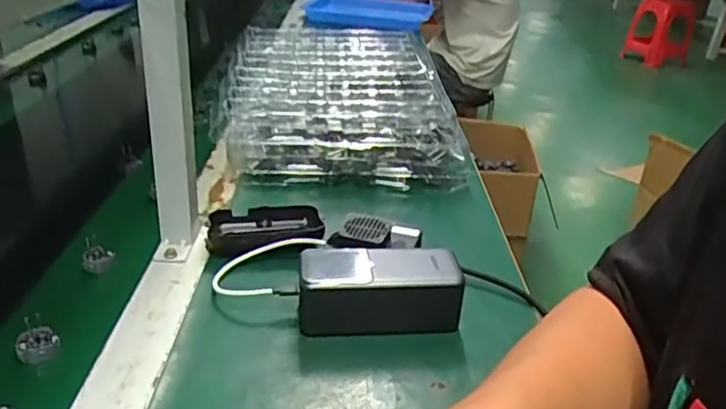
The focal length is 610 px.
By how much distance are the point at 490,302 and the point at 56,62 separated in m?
1.060

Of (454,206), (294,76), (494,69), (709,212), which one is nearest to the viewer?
(709,212)

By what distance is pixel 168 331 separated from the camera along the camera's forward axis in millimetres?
480

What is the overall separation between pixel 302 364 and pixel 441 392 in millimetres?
105

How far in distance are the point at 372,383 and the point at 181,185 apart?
56.5 centimetres

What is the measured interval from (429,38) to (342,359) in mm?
1677

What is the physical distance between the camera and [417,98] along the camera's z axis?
0.779 m

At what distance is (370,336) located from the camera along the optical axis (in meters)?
0.491

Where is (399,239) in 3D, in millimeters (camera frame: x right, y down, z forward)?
(34, 32, 562)

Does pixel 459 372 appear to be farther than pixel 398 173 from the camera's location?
No

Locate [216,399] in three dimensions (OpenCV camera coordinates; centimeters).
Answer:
(-10.1, 13.5, 42.3)

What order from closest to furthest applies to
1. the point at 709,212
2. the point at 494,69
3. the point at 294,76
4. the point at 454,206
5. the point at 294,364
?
the point at 709,212 → the point at 294,364 → the point at 454,206 → the point at 294,76 → the point at 494,69

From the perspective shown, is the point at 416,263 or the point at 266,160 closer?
the point at 416,263

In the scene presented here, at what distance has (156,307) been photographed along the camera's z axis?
0.501 metres

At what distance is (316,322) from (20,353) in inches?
8.62

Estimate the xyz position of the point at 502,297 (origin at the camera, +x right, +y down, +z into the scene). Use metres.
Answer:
(0.122, 0.081, 0.534)

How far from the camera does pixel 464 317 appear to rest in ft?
1.665

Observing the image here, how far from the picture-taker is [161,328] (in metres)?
0.483

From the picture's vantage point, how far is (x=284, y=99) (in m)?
0.760

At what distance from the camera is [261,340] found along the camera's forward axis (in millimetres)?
481

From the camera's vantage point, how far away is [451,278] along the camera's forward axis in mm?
483

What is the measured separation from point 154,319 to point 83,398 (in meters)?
0.092
